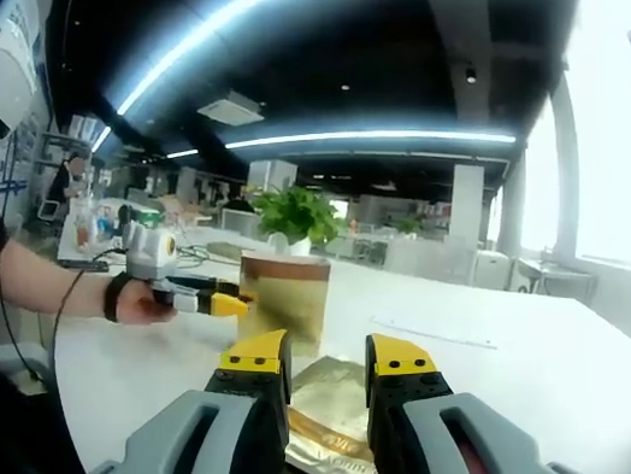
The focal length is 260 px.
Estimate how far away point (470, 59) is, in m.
2.111
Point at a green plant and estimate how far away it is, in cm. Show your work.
Pixel: (295, 211)
Edge pixels: (262, 216), (333, 213)
Size in the image = sqrt((333 - 262)^2 + (216 - 213)^2) = 71 px
Actual size ≈ 26.7 cm
Depth = focal length * actual size / size in the image = 260 * 26.7 / 71 = 97.8 cm
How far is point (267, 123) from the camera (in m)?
4.288
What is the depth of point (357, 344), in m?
0.406
